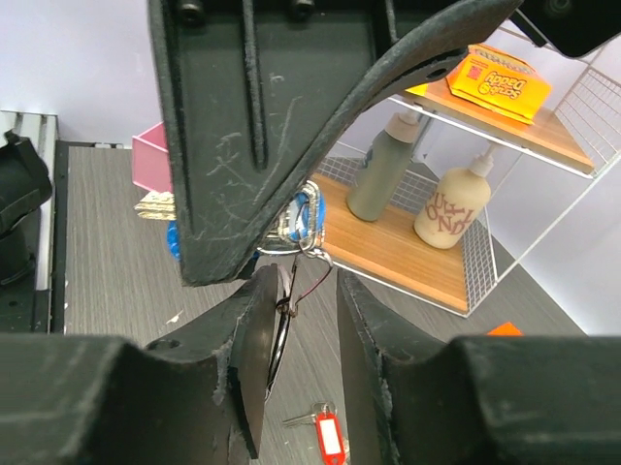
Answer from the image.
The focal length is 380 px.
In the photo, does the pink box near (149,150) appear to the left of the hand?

Yes

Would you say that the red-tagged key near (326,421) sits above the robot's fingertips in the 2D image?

No.

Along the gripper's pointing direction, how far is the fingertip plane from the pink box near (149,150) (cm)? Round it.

About 31 cm along the axis.

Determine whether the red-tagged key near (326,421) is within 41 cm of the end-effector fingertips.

Yes

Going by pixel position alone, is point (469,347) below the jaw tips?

Yes.

